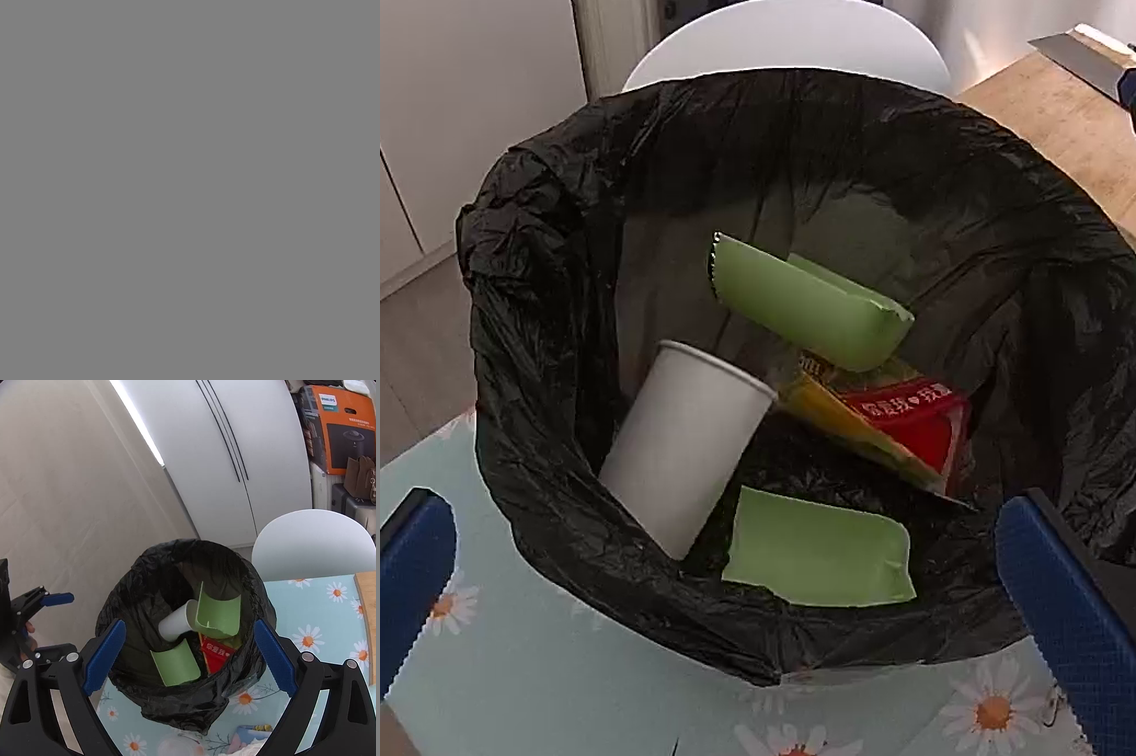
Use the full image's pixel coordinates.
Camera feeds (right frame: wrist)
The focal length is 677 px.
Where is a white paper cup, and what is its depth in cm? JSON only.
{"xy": [686, 444], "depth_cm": 29.5}
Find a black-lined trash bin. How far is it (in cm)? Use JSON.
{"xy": [550, 209], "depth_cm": 24.3}
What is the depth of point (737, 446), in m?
0.30
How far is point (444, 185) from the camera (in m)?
1.37
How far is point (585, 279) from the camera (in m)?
0.27
